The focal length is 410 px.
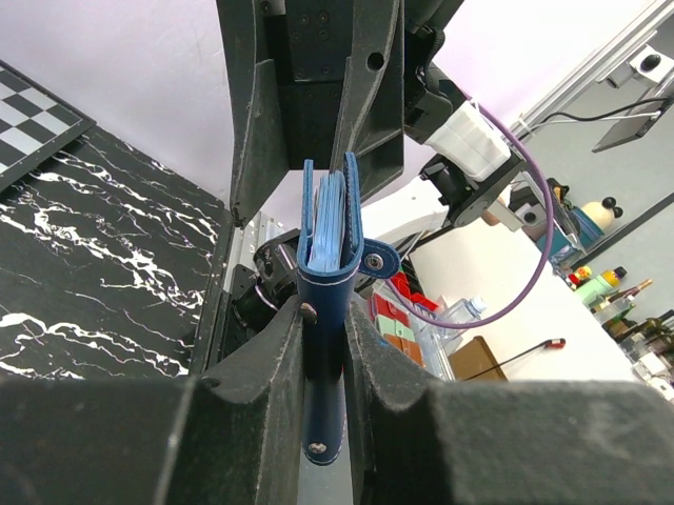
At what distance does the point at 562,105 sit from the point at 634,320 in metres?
2.162

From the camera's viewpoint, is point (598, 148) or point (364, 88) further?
point (598, 148)

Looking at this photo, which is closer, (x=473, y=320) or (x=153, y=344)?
(x=153, y=344)

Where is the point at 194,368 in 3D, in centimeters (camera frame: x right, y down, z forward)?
(-15.5, 12.9, 47.1)

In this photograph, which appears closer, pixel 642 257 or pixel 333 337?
pixel 333 337

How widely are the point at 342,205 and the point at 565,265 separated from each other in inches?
118.62

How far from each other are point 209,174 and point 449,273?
264.7 centimetres

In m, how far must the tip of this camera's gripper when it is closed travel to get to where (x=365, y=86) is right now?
0.107

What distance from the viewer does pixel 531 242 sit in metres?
2.770

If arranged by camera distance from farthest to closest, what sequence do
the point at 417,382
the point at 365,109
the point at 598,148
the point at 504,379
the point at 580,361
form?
the point at 504,379
the point at 580,361
the point at 598,148
the point at 365,109
the point at 417,382

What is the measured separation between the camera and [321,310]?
0.114 meters

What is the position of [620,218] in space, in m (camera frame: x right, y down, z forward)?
(1.857, -0.240, 2.597)

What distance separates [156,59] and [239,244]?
1.023ft

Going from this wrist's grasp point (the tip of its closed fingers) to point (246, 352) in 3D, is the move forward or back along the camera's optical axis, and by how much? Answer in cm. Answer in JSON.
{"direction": "back", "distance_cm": 5.8}

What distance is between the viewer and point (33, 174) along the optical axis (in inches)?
19.64

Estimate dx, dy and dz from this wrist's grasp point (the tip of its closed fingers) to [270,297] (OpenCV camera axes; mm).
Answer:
(-74, 35, 383)

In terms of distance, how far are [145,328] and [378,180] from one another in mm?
355

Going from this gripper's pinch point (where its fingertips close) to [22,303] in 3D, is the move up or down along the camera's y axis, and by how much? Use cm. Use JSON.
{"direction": "down", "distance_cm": 2.7}

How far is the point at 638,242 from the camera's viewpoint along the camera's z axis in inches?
97.18

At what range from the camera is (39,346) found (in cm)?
37.1

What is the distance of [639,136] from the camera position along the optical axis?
0.548m

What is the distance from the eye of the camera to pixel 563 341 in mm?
2302

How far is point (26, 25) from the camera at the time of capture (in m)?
0.582

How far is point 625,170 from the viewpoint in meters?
2.716

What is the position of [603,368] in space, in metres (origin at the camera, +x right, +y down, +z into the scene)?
(1.432, 0.589, 2.126)

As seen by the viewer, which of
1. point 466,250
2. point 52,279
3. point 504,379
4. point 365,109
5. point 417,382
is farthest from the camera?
point 466,250

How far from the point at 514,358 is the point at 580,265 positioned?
800 millimetres
